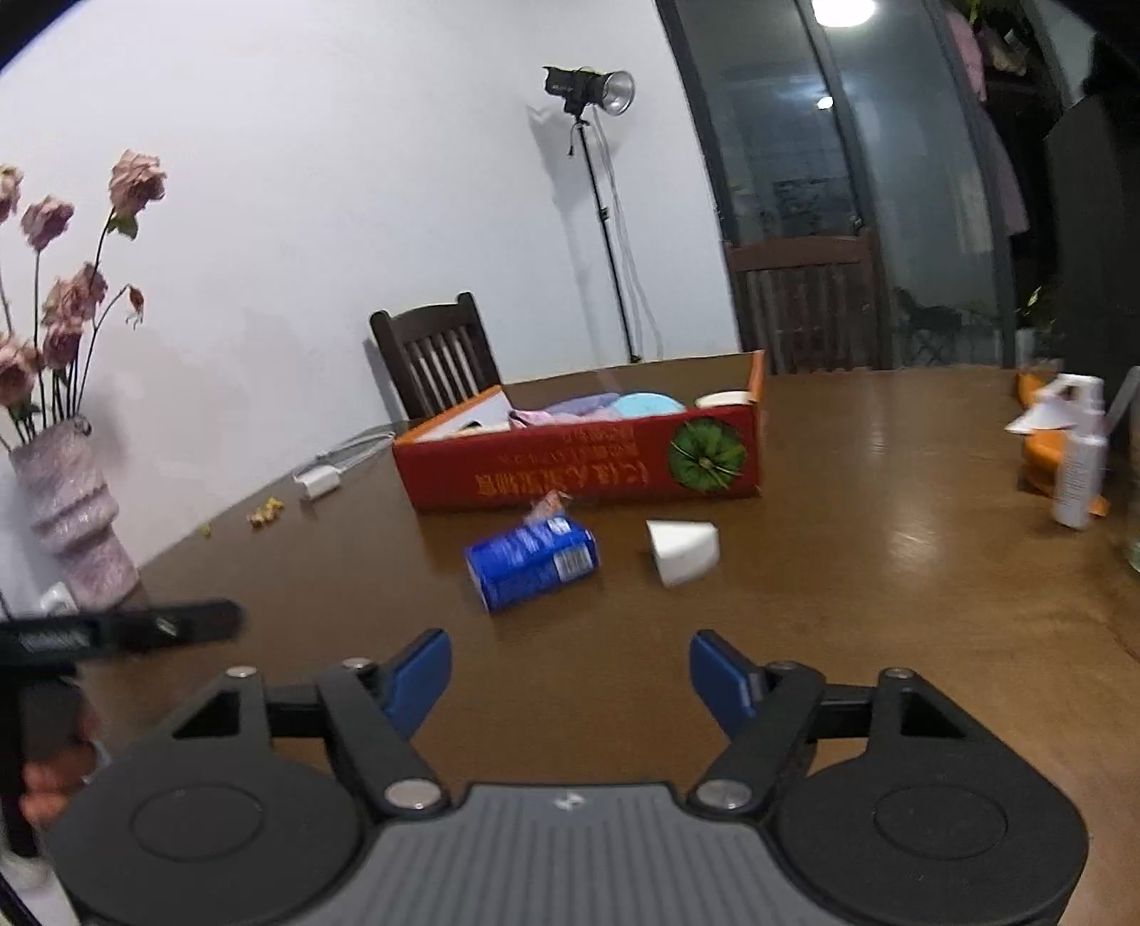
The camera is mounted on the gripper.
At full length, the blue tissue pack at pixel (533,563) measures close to 7.5 cm.
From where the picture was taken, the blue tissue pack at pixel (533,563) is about 30.8 cm away.
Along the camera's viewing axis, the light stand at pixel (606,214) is 165.6 cm out.
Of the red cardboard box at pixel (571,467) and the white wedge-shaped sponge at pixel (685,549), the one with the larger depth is the red cardboard box.
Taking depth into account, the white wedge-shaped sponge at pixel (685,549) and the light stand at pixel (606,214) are 173.8 cm apart.
